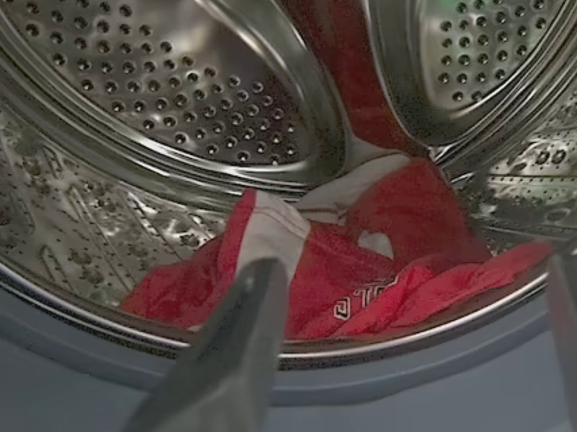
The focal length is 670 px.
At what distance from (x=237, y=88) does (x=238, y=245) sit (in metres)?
0.210

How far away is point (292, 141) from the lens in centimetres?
61.7

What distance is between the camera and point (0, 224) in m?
0.475

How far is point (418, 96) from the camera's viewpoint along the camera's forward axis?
58.9cm

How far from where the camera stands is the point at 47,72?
59.2 centimetres

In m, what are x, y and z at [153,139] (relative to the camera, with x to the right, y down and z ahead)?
(-0.115, -0.066, 0.625)

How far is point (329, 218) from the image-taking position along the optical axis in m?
0.551

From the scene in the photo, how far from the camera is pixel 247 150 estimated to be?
24.78 inches

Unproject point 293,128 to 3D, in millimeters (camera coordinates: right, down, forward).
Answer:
(6, -77, 609)

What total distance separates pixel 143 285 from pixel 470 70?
328 mm

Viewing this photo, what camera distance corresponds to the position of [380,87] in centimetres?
58.2

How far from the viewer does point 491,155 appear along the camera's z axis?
1.926 feet

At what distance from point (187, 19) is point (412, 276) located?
0.315m

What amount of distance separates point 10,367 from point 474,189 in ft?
1.391

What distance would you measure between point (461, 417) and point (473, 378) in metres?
0.024

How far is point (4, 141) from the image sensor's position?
0.535m

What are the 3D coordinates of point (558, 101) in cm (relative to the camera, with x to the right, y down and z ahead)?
(22.9, -9.9, 54.5)
